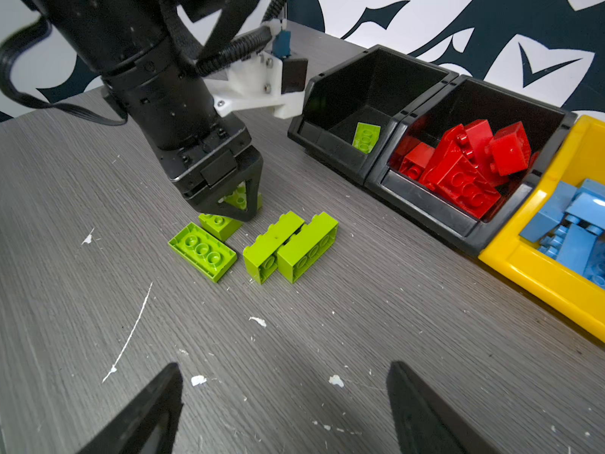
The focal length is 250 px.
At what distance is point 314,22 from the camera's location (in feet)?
2.182

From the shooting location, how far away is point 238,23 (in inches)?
5.81

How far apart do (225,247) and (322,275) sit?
0.099m

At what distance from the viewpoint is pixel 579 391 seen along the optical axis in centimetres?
20.4

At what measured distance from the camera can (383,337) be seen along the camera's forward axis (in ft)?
0.713

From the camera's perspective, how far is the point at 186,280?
0.239m

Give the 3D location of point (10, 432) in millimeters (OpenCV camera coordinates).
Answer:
(-208, 137, 166)

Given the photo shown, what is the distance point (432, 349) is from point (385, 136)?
0.625 feet

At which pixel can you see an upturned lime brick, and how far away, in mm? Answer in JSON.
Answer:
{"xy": [202, 252], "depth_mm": 248}

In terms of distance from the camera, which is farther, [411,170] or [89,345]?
[411,170]

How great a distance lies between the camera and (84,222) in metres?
0.273

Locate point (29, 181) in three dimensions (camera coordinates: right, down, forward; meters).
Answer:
(-0.353, -0.056, 0.307)

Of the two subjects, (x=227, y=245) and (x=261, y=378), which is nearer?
(x=261, y=378)

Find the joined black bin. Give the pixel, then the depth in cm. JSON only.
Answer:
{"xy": [490, 102], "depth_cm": 31.3}

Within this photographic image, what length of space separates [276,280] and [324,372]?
0.084 meters

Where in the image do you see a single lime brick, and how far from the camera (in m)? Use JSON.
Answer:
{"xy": [366, 135], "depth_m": 0.357}

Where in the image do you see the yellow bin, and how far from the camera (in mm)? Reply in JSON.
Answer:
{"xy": [568, 299], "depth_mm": 207}

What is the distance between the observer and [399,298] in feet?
0.780

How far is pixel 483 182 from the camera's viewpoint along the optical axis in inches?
10.17

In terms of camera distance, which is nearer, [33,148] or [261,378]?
[261,378]

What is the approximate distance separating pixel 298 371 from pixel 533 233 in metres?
0.263
